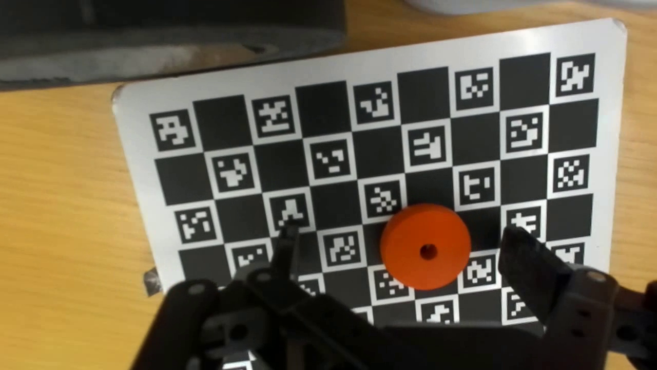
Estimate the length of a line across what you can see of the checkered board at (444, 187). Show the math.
Actual size ≈ 20.0 cm
Edge pixels: (145, 228), (616, 165)
Size in pixels = √((616 - 145)² + (228 - 165)²) = 475 px
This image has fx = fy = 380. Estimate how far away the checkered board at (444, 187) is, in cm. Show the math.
Depth = focal length × actual size / size in pixels = 380 × 20.0 / 475 = 16.0 cm
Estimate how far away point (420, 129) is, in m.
0.152
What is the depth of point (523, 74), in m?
0.147
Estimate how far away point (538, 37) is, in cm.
14.4
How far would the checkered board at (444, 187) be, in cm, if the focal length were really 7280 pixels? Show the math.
Depth = focal length × actual size / size in pixels = 7280 × 20.0 / 475 = 306.5 cm
